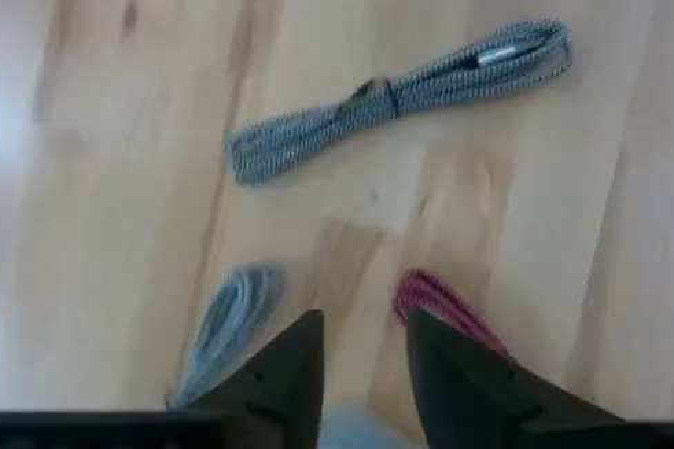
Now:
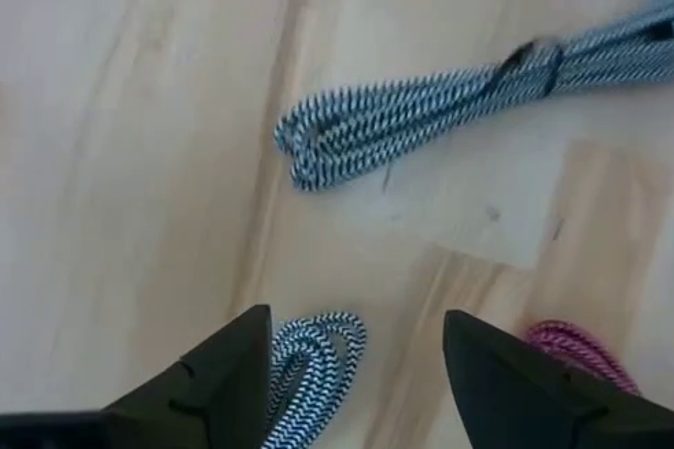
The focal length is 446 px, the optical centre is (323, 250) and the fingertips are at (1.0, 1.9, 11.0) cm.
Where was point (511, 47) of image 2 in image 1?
[357, 85]
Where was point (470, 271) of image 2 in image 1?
[358, 235]
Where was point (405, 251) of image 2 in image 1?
[312, 223]
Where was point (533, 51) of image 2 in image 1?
[373, 86]
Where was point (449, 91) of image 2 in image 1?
[316, 119]
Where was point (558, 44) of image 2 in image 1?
[387, 80]
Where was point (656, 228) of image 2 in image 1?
[502, 202]
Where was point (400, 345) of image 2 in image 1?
[311, 287]
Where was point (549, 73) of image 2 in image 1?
[390, 99]
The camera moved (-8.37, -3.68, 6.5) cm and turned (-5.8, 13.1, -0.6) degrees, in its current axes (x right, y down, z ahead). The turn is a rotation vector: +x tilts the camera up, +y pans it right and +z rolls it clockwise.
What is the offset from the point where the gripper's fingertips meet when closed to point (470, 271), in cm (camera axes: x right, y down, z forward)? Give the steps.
In image 1: (358, 235)
Lens distortion: small
With the camera's turn undone = (358, 235) rotated by (5.8, -13.1, 0.6) degrees = (256, 189)
Shift in x = 256 − 470 = -214 px
Pixels from centre = 256 − 323 = -67 px
Depth = (focal length × move right − pixels from centre × move ahead) / shift = (446 × (-8.37) − (-67) × 6.5) / (-214) = (-3733.02 − (-435.5)) / (-214) = -3297.52 / (-214) = 15.4 cm
Right of the camera = (x − centre x) × depth / focal length = (470 − 323) × 15.4 / 446 = 5.1 cm
Down from the camera = (y − centre y) × depth / focal length = (271 − 250) × 15.4 / 446 = 0.7 cm
Offset = (right, down, depth) − fingertips = (5.1, 0.7, 15.4) − (1.0, 1.9, 11.0) = (4.1, -1.2, 4.4) cm
Would the fingertips close on that exact spot? no
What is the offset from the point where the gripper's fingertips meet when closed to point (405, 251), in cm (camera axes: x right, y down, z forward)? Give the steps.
In image 1: (312, 223)
Lens distortion: small
With the camera's turn undone = (312, 223) rotated by (5.8, -13.1, 0.6) degrees = (207, 175)
Shift in x = 207 − 405 = -198 px
Pixels from centre = 207 − 323 = -116 px
Depth = (focal length × move right − pixels from centre × move ahead) / shift = (446 × (-8.37) − (-116) × 6.5) / (-198) = (-3733.02 − (-754)) / (-198) = -2979.02 / (-198) = 15.0 cm
Right of the camera = (x − centre x) × depth / focal length = (405 − 323) × 15.0 / 446 = 2.8 cm
Down from the camera = (y − centre y) × depth / focal length = (251 − 250) × 15.0 / 446 = 0.0 cm
Offset = (right, down, depth) − fingertips = (2.8, 0.0, 15.0) − (1.0, 1.9, 11.0) = (1.8, -1.9, 4.0) cm
Would the fingertips close on that exact spot? no
